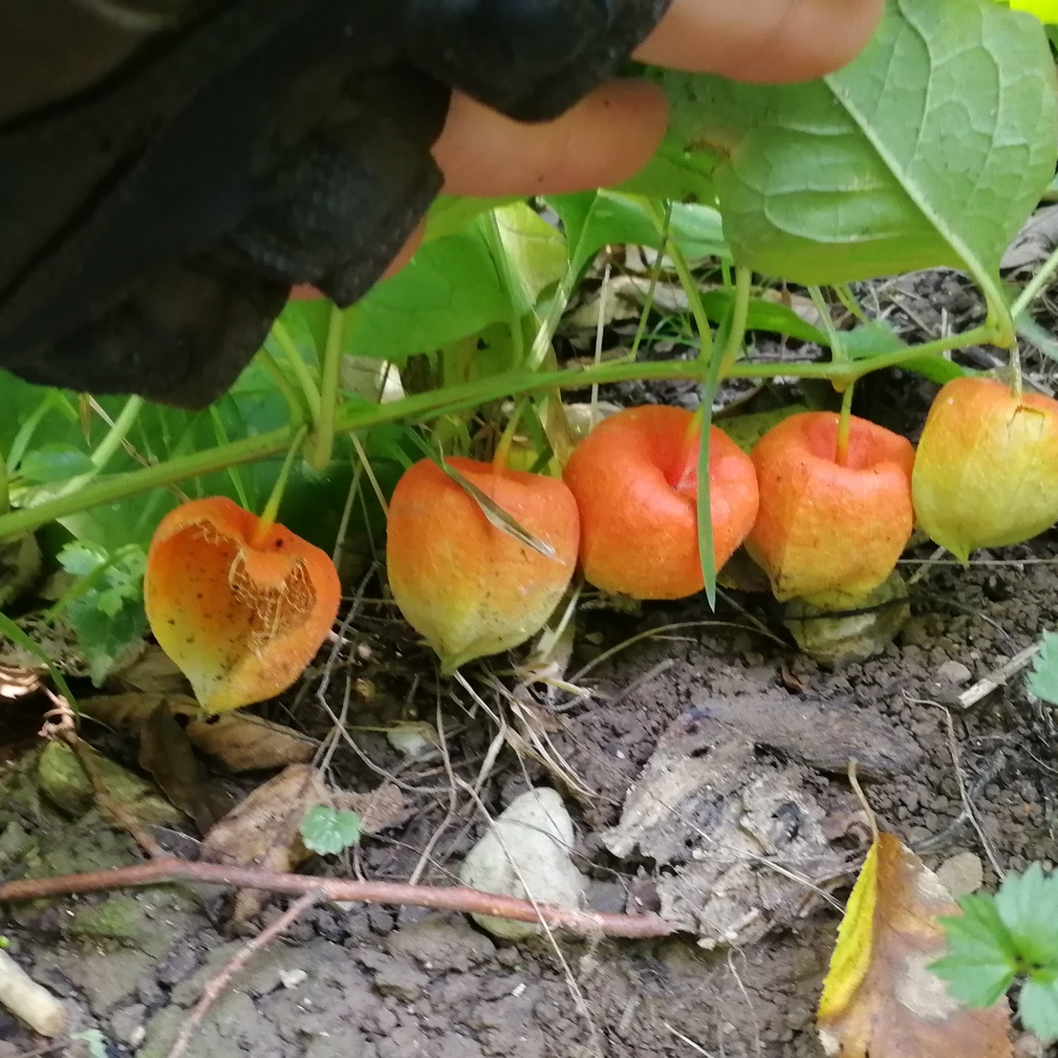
1. Checking: how far is the orange physalis fruit at (236, 601) from my camera right now? Measure in mm. Leave out the unit.
326
2. Tell me the width of the orange physalis fruit at (236, 601) in the real world. Measure in mm. Leave out the unit.
41
3. From where this photo was taken, how far away is the brown dead leaf at (911, 1008)? Measure in mm. Leave out the unit.
292
